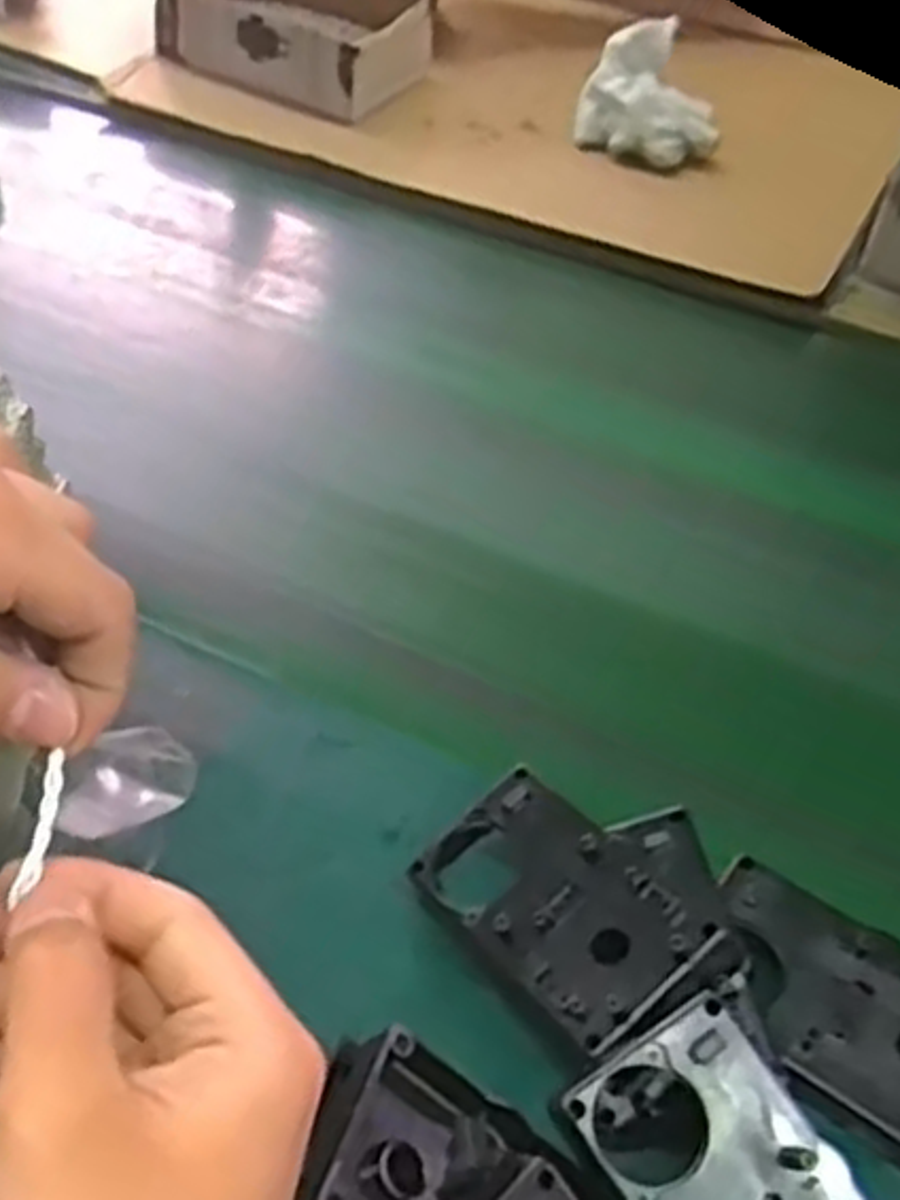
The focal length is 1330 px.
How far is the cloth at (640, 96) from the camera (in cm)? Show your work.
Opposite edges: (657, 17), (658, 171)
Actual size ≈ 10.0 cm
Size in the image = √((658 − 657)² + (171 − 17)²) = 154 px
Distance from the camera = focal length × actual size ÷ size in the image = 1330 × 10.0 ÷ 154 = 86.4 cm
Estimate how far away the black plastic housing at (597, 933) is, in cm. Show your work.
Opposite edges: (471, 807), (675, 1009)
Actual size ≈ 9.5 cm
Size in the image = √((675 − 471)² + (1009 − 807)²) = 287 px
Distance from the camera = focal length × actual size ÷ size in the image = 1330 × 9.5 ÷ 287 = 44.0 cm
